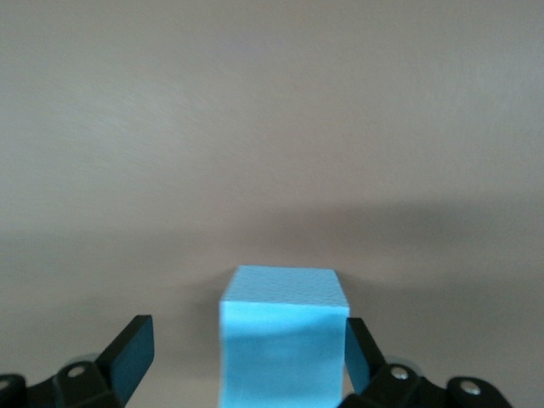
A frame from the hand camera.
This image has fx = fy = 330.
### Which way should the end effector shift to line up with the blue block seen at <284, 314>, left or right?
Right.

